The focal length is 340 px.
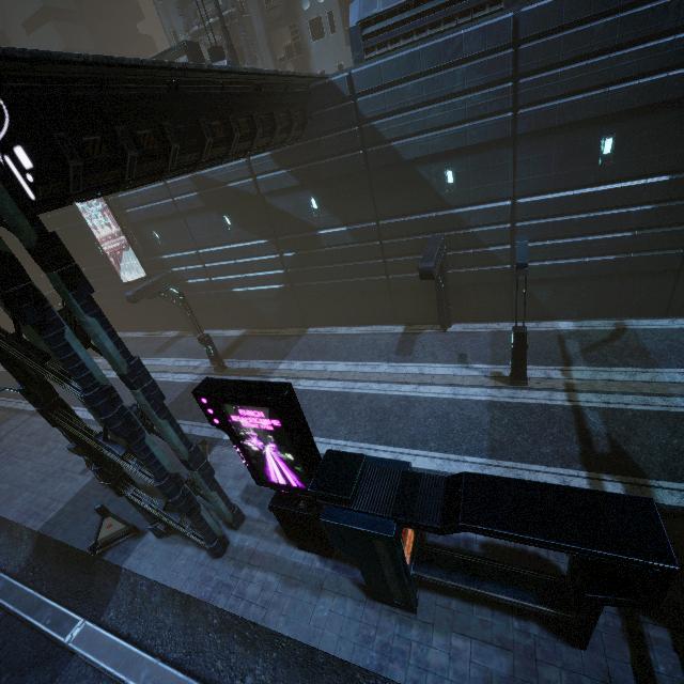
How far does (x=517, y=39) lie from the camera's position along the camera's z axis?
11828 mm

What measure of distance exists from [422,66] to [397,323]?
11.7 metres

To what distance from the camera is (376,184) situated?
15.9 m

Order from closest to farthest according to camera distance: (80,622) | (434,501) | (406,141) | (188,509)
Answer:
1. (434,501)
2. (188,509)
3. (80,622)
4. (406,141)

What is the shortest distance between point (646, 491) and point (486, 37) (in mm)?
15066

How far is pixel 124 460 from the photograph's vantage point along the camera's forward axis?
888cm

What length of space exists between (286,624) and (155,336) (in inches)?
960

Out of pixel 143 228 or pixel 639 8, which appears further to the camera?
pixel 143 228

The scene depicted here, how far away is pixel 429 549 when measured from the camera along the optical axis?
854cm

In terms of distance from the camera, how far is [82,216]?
77.0ft

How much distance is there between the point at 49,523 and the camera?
44.0 ft

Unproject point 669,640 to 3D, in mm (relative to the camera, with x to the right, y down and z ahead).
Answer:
(6548, 5971, 6836)

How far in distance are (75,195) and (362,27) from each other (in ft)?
41.8

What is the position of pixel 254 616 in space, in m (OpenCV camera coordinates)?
(-2.28, 7.19, 8.97)

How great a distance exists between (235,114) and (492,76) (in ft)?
30.1

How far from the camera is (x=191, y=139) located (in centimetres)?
909

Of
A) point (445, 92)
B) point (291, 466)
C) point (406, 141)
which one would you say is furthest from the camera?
point (406, 141)

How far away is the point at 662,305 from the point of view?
14656 mm

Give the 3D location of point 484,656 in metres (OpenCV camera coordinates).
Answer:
(3.04, 6.70, 7.28)

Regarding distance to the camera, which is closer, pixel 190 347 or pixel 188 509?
pixel 188 509

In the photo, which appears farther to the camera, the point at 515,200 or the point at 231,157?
the point at 515,200

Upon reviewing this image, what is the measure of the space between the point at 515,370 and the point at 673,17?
11.6 m

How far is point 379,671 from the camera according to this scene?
24.5 feet
